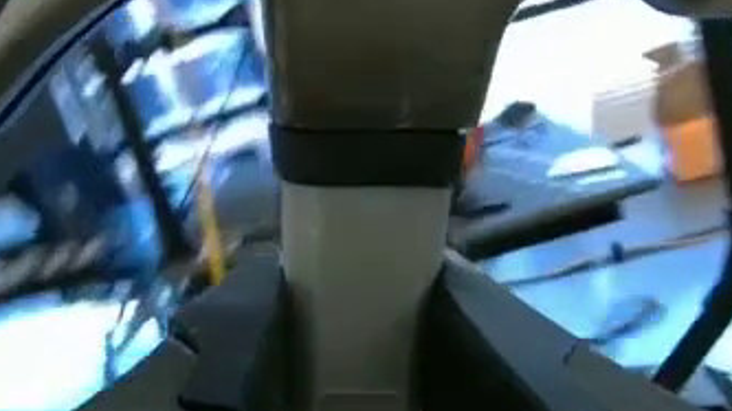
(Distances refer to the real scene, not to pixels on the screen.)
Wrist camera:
Measured point to point, the point at <456, 370> and the point at <36, 337> are 261.2 cm apart.
Taking depth into account, the point at <583, 176> and the point at <530, 234> are 15.2 cm apart.
Looking through the camera, the point at <566, 220> is about 117.8 cm away.
The point at <337, 240> lies at roughly 8.9 cm from the camera.
distance from the point at <337, 240> to the point at <566, 220> is roughly 113.3 cm
The distance from the camera to the point at <614, 51> is 283.4 cm.
Between the point at <583, 176> and the point at <456, 370>, the lens is nearest to the point at <456, 370>.
